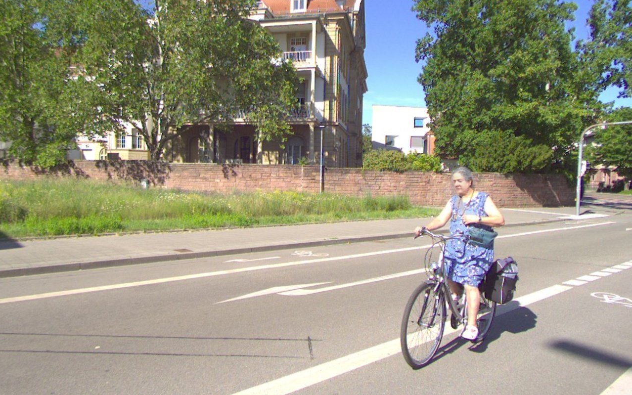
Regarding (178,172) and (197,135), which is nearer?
(178,172)

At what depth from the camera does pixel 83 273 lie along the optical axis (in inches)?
310

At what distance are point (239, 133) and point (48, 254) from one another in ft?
120

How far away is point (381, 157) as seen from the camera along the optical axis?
31.8 metres

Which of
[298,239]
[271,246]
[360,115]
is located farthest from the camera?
[360,115]

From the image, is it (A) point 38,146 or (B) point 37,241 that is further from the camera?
(A) point 38,146

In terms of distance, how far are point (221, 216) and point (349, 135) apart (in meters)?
40.8

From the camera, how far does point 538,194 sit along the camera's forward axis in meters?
36.6

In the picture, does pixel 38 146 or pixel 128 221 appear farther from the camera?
pixel 38 146

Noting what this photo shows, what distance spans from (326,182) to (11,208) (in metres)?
21.2

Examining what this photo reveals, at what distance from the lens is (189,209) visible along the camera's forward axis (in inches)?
606

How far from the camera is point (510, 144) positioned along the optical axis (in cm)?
3421

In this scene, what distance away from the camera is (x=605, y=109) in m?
35.7

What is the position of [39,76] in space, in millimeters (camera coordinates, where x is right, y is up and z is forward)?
(-19189, 8103, 32092)

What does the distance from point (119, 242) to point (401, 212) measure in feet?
45.0

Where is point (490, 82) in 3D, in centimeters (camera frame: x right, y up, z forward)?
(1189, 767, 3541)

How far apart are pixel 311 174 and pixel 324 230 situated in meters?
16.4

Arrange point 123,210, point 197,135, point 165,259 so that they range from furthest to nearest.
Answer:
point 197,135
point 123,210
point 165,259

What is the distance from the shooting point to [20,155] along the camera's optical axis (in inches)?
1339

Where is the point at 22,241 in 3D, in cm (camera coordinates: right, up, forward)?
(-631, -92, 993)

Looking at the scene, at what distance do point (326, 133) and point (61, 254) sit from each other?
35.5 metres

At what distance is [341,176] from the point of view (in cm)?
3115

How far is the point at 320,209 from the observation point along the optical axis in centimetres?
1971
